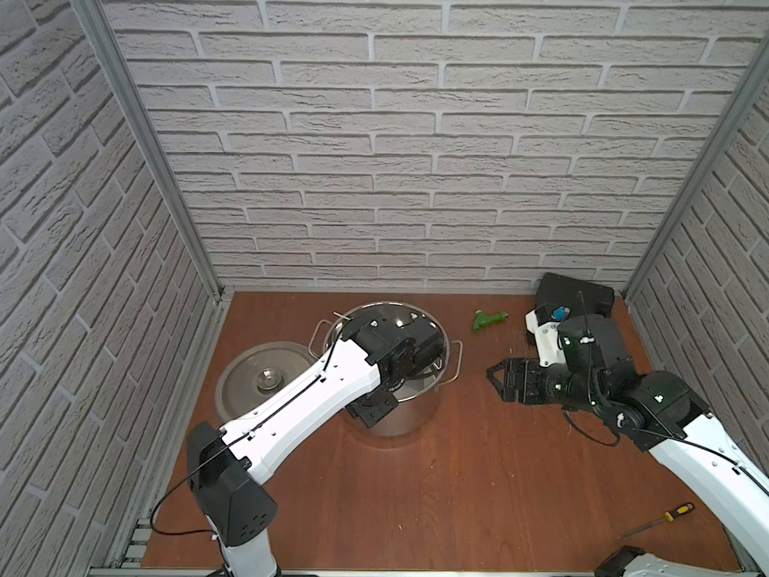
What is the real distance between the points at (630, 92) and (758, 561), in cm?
83.0
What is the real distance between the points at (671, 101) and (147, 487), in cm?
134.5
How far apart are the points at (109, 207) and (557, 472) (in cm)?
102.3
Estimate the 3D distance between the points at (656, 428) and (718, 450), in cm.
6.1
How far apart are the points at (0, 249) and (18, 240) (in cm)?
3.6
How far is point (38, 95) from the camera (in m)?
0.65
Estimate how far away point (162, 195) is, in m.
1.00
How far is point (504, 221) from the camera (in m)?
1.09
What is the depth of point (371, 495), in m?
0.88
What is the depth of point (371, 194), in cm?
104.0
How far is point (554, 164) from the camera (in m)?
0.98
